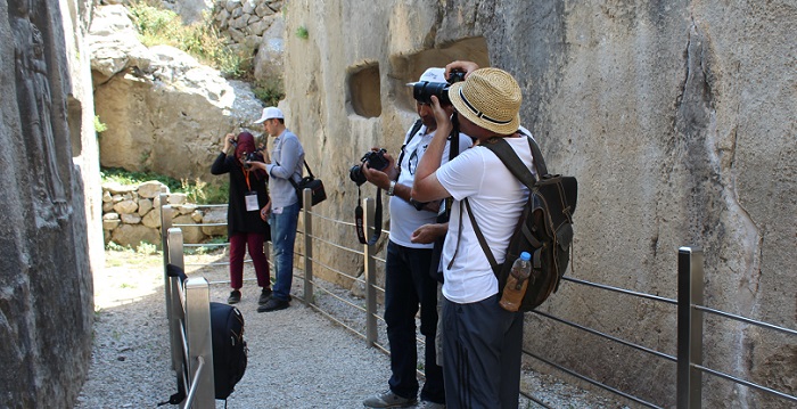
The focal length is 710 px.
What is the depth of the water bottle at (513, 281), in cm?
260.7
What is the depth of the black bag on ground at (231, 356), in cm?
280.5
